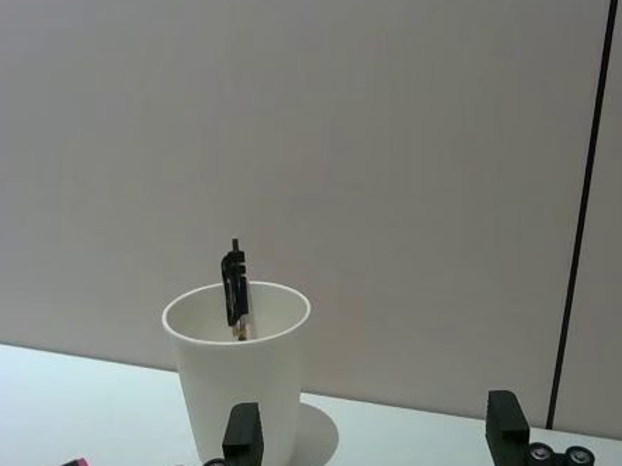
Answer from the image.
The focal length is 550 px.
The estimated depth of the point at 44,10 from the camera is 0.421 metres.
The z-distance from the camera to the point at 0,4 is 0.431 metres.
Between the point at 62,176 and the point at 153,170, the distance is 0.087 metres.
The point at 202,28 is at a depth of 0.384 metres.
